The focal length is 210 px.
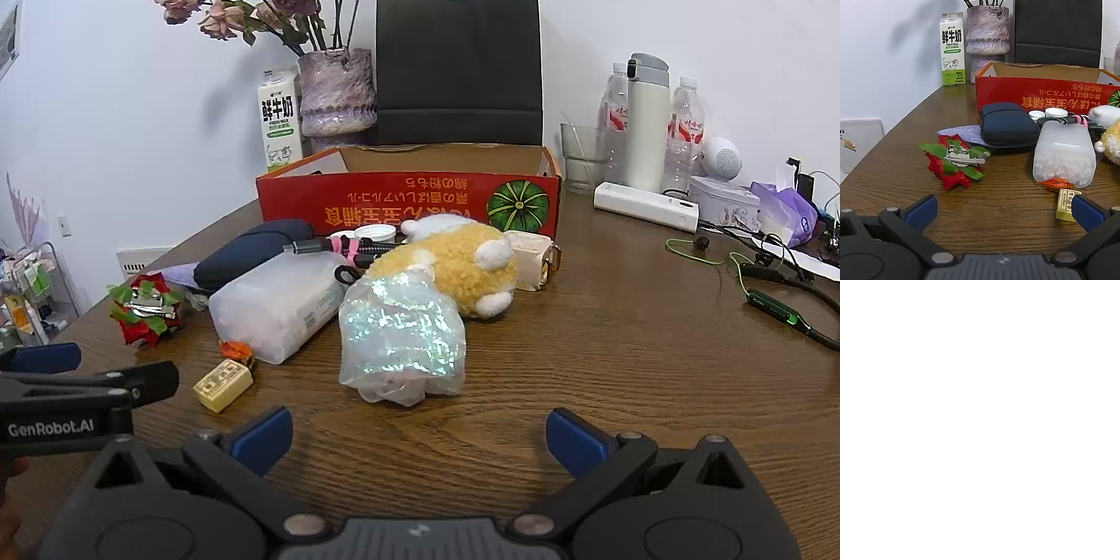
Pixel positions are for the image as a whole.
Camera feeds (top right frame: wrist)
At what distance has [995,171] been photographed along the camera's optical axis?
0.239 metres

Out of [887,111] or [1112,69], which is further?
[887,111]

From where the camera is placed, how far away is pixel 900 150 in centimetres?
30.1

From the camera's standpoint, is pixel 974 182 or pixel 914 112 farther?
pixel 914 112

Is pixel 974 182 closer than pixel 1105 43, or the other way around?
pixel 974 182

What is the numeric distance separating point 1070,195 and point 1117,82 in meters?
0.384

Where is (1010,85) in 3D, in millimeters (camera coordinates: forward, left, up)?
(362, -53, 97)

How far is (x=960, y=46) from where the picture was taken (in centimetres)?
59.2

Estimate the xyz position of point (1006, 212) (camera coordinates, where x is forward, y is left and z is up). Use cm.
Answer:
(18.4, -2.3, -6.6)

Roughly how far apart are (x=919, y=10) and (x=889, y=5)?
14.2 cm

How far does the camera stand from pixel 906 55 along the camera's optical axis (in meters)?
0.725

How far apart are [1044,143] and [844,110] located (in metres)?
1.020

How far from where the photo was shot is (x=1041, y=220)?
171mm

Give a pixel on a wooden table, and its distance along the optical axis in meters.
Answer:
(1013,220), 0.174 meters

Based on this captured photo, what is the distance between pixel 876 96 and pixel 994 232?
848mm

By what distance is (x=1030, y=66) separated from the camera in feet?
1.814

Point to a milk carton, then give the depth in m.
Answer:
(952, 49), 0.594 m

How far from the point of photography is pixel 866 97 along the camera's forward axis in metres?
0.833

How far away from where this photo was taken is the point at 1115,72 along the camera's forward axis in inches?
20.66

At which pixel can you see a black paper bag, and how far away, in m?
(1057, 20), 0.502 m
